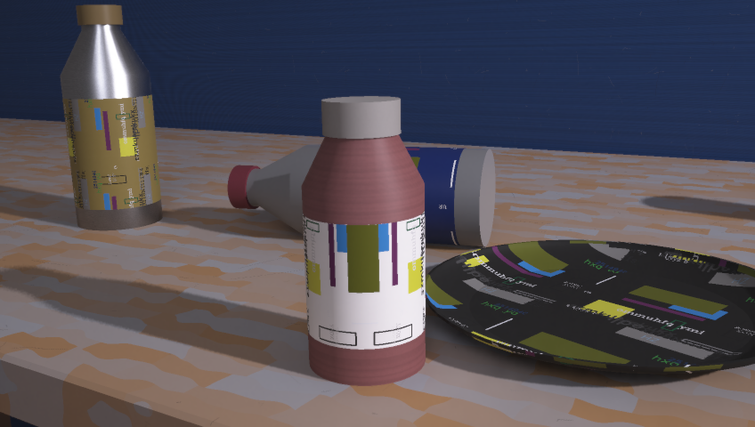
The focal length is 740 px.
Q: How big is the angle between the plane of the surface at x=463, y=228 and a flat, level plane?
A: 64 degrees.
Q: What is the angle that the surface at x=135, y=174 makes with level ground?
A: 90 degrees.
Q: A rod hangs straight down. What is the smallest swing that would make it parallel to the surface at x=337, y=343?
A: 1 degree.
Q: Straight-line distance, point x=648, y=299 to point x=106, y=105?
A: 36.8 centimetres.
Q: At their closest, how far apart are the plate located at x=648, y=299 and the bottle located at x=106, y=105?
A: 25.1 centimetres.
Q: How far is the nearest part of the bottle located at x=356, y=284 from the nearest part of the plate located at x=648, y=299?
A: 1.0 centimetres.
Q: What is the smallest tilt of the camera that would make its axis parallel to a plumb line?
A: 77 degrees.
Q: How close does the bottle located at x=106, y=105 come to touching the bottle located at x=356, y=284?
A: 26.3 centimetres.
